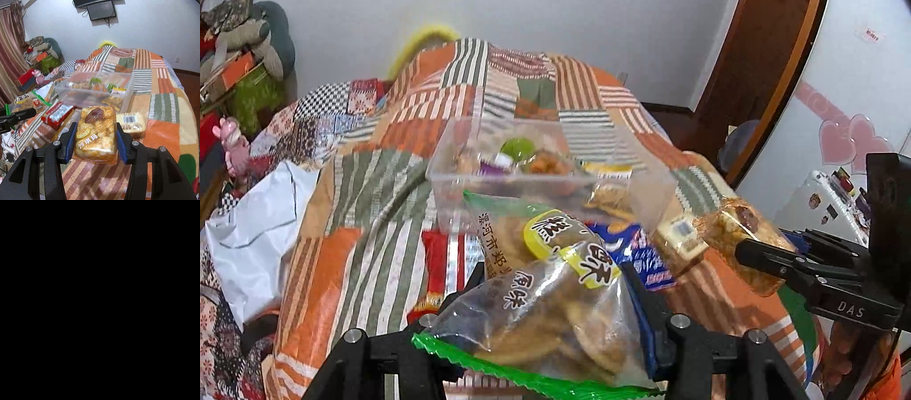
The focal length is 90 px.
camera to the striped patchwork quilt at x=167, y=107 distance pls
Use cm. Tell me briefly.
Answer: Estimated at 22.9 centimeters.
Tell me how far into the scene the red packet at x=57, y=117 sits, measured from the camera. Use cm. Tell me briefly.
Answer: The red packet at x=57, y=117 sits about 27.4 centimeters away.
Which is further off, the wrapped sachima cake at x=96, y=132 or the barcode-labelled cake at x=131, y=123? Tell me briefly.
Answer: That would be the barcode-labelled cake.
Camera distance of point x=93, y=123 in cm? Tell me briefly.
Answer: That's 10.8 centimeters.
